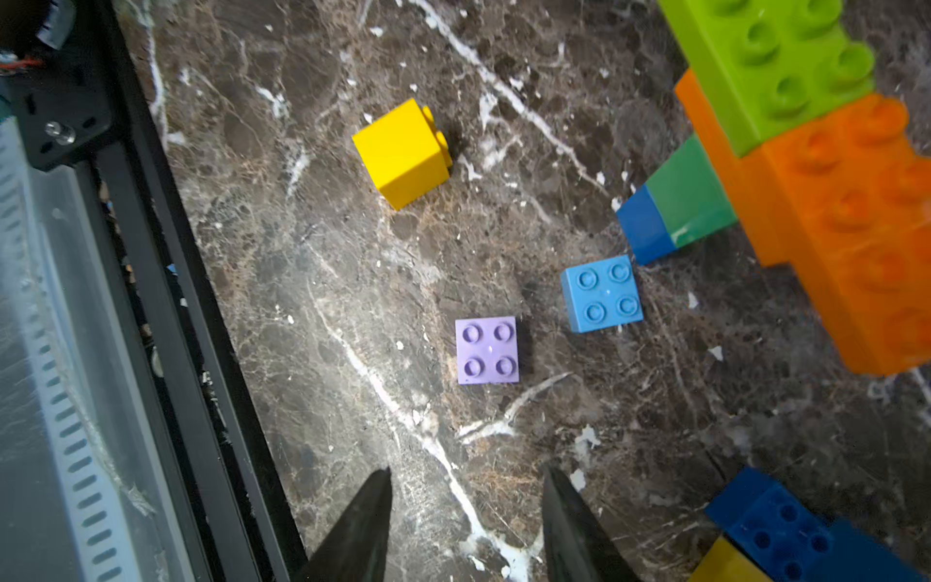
For a straight-on approach to the yellow brick near (403, 153), shift the end effector 3.2 centimetres left and 7.5 centimetres up.
To center the dark-blue brick near (776, 529) on the tool axis, the gripper moves 14.3 centimetres right and 6.6 centimetres down.
Aligning the TCP with the light-blue brick near (601, 294) requires a shift to the right.
To grasp the lilac brick near (488, 350), the jaws have to slide right.
The z-distance from the camera to the lilac brick near (488, 350) is 17.0 centimetres.
